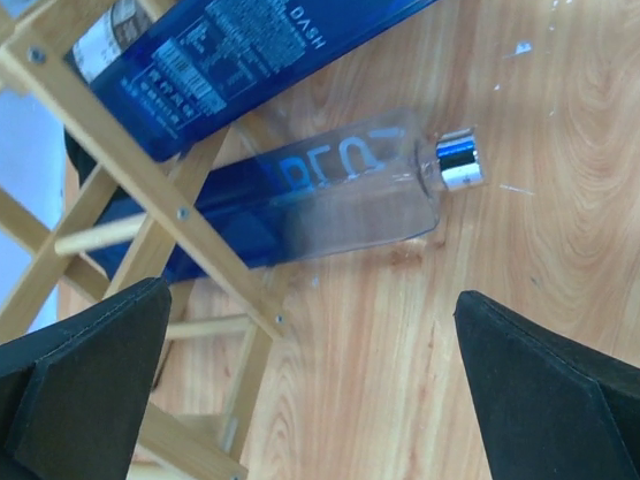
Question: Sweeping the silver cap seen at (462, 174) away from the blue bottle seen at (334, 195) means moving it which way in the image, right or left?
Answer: Right.

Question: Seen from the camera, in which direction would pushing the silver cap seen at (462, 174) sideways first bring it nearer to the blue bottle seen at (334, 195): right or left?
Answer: Left.

